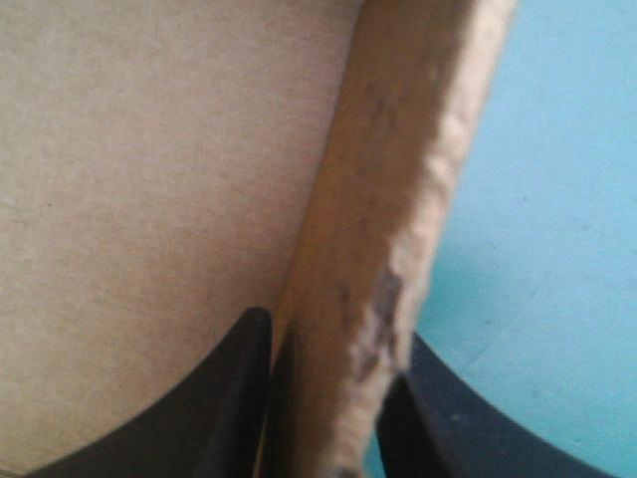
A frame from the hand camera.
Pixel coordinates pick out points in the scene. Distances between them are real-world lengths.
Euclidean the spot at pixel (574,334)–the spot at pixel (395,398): 9 cm
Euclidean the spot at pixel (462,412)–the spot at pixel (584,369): 10 cm
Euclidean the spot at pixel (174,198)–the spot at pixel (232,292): 3 cm
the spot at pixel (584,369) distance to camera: 16 cm
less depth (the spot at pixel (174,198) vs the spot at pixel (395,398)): the spot at pixel (395,398)
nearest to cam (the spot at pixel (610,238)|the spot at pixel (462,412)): the spot at pixel (462,412)
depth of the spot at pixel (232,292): 15 cm
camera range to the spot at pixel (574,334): 15 cm
